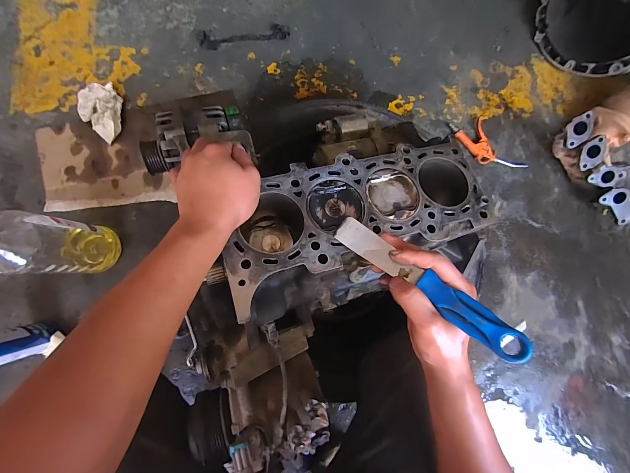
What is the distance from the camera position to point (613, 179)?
0.69m

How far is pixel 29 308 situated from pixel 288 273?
0.71m

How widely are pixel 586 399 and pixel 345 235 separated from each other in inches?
34.87

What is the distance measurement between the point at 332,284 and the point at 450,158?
25.4 centimetres

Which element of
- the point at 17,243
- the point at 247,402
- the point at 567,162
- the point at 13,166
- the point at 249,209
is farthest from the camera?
the point at 567,162

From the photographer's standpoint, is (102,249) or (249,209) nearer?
(249,209)

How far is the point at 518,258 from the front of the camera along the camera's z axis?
74.3 cm

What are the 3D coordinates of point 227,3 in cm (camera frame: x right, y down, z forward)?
(-24.4, -64.5, 76.2)

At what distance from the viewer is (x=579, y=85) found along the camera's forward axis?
0.82 meters

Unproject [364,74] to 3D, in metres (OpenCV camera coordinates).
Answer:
(0.138, -0.453, 0.768)

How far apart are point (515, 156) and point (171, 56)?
3.237 feet

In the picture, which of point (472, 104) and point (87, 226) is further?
point (472, 104)

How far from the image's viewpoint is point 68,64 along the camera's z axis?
0.72 metres

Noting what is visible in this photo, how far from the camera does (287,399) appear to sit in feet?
1.28

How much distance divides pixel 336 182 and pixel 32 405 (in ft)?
1.03

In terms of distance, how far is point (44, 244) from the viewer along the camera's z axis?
47.5 cm

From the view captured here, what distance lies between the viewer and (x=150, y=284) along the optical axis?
8.42 inches

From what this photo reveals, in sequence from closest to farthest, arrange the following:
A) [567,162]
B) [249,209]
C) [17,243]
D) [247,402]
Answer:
1. [249,209]
2. [247,402]
3. [17,243]
4. [567,162]

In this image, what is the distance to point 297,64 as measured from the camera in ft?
2.48

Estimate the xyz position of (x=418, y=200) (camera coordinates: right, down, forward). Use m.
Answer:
(0.136, -0.047, 0.359)

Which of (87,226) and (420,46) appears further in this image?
(420,46)

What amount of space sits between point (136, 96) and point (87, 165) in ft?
0.71

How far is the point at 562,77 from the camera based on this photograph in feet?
2.69
